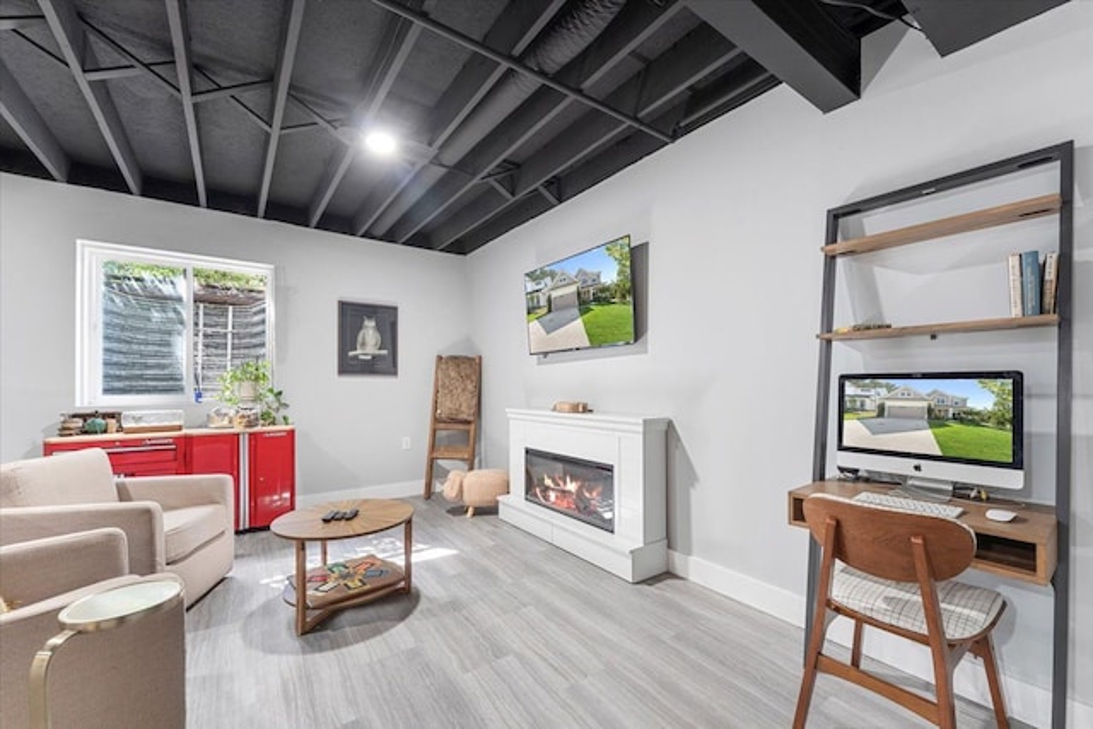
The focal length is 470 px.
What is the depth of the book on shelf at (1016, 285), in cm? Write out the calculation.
Edge pixels: (1014, 253), (1017, 317)
Real span ≈ 22.6 cm
Span in the image = sqrt((1017 - 1014)^2 + (317 - 253)^2) = 64 px
Depth = focal length * real span / span in the image = 470 * 22.6 / 64 = 166.0 cm
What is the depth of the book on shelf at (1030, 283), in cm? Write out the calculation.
Edge pixels: (1030, 250), (1032, 315)
Real span ≈ 22.1 cm
Span in the image = sqrt((1032 - 1030)^2 + (315 - 250)^2) = 65 px
Depth = focal length * real span / span in the image = 470 * 22.1 / 65 = 159.8 cm
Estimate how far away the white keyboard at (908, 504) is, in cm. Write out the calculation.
Edge pixels: (853, 497), (962, 513)
Real span ≈ 39.6 cm
Span in the image = sqrt((962 - 853)^2 + (513 - 497)^2) = 110 px
Depth = focal length * real span / span in the image = 470 * 39.6 / 110 = 169.2 cm
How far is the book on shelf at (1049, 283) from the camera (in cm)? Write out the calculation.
Edge pixels: (1050, 251), (1049, 314)
Real span ≈ 21.3 cm
Span in the image = sqrt((1050 - 1049)^2 + (314 - 251)^2) = 63 px
Depth = focal length * real span / span in the image = 470 * 21.3 / 63 = 158.9 cm
